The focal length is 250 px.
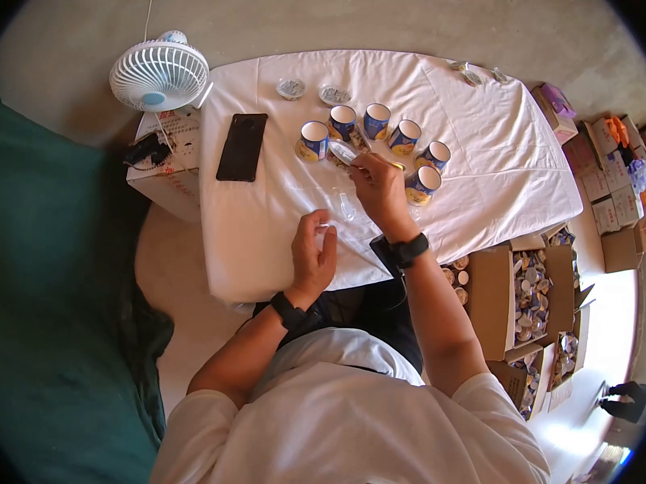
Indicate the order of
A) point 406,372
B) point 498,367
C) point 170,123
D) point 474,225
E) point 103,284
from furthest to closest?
1. point 498,367
2. point 103,284
3. point 170,123
4. point 474,225
5. point 406,372

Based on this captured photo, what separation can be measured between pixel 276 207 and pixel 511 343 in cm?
101.8

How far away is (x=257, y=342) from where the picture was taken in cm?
31.2

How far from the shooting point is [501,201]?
0.474 m

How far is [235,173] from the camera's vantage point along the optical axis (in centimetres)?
42.8

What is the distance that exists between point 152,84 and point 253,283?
41.4 cm

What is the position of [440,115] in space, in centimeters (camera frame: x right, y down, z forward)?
(30.0, -32.1, 51.8)

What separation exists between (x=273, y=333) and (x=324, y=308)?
0.198 m

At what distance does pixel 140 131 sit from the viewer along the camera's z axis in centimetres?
51.3

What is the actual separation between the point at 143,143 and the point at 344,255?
0.573 meters

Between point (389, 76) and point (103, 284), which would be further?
point (103, 284)

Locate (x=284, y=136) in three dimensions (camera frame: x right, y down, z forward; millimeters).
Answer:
(-75, -208, 452)

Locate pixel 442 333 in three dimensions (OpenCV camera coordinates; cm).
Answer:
(15.5, 11.7, 27.9)

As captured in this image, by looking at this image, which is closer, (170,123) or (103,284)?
(170,123)

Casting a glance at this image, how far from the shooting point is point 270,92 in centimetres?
48.4

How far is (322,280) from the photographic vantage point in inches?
13.82

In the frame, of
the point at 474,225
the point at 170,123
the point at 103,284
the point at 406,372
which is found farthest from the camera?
the point at 103,284

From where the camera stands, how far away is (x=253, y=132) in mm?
446

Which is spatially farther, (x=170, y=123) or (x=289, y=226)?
(x=170, y=123)

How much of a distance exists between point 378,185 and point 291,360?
31.3 centimetres

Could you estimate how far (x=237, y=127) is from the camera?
1.467ft

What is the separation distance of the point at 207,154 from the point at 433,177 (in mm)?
434

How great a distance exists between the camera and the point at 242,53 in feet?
1.602
